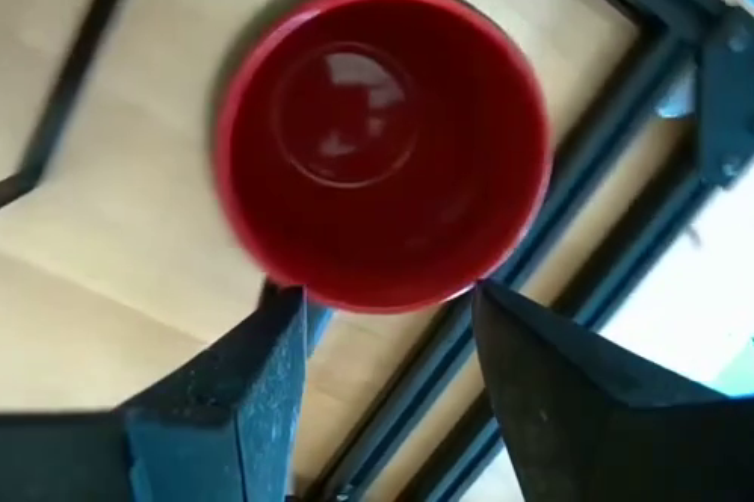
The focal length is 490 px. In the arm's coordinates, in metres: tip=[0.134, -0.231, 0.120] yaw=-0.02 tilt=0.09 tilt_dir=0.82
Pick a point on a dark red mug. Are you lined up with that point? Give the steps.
Dark red mug: pixel (381, 145)
Where the gripper would land: (347, 197)
Gap right in the picture ~ 0.016 m
Gap up in the picture ~ 0.021 m
Picture right, in the arm's axes = (cos(yaw), sin(yaw)) = (cos(-0.02), sin(-0.02)) = (1.000, -0.020)
Picture up, in the arm's axes = (-sin(yaw), cos(yaw)) = (0.020, 1.000)
Move = gap right * picture right + gap up * picture up = 0.016 * (1.000, -0.020) + 0.021 * (0.020, 1.000) = (0.016, 0.021) m
Target = tip + move = (0.134, -0.231) + (0.016, 0.021) = (0.150, -0.210) m
Length of the move = sqrt(0.016**2 + 0.021**2) = 0.026 m
Lined up (within 0.02 m)? 0.026 >= 0.02, so no
